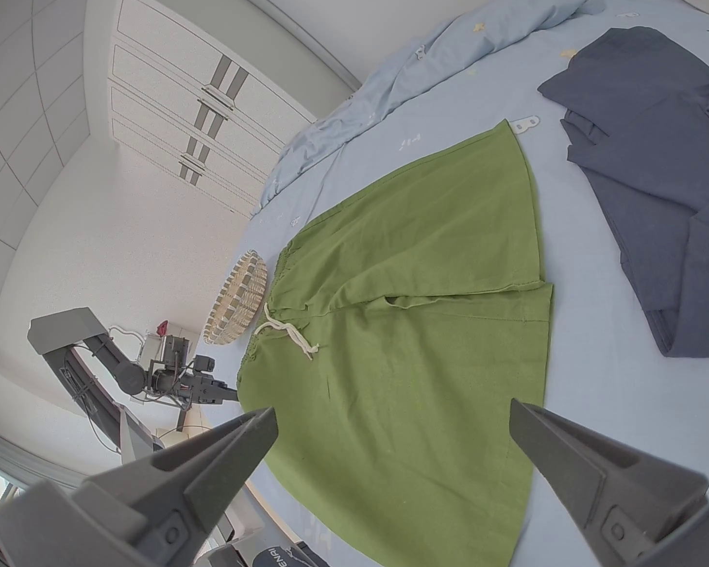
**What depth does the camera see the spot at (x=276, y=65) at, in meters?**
1.113 meters.

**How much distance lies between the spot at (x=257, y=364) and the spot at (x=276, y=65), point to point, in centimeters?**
153.4 centimeters.

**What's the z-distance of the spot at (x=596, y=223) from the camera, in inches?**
6.0 inches.

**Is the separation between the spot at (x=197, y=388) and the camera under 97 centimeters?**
Yes.

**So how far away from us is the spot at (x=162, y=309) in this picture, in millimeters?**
2748 millimeters.

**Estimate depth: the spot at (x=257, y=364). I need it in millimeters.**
428 millimeters.

